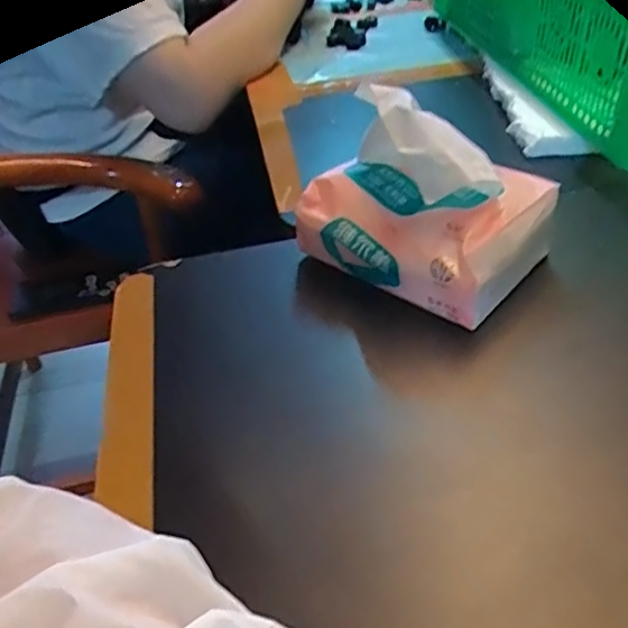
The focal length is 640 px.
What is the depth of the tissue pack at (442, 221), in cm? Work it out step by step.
Edge pixels: (316, 176), (519, 282)
True size ≈ 13.6 cm
Size in pixels = √((519 - 316)² + (282 - 176)²) = 229 px
Distance = focal length × true size / size in pixels = 640 × 13.6 / 229 = 38.0 cm
